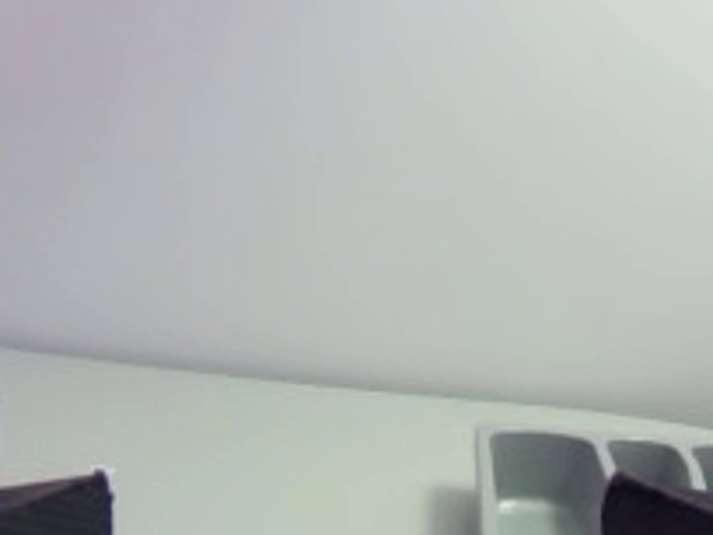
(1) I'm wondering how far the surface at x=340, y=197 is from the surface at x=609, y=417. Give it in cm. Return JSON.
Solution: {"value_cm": 35.3}
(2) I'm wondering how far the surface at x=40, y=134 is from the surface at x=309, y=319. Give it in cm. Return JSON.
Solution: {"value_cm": 35.2}
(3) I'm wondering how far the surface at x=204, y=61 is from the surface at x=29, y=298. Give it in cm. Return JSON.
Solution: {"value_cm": 32.6}
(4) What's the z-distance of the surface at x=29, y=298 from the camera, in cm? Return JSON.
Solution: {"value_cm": 83.4}
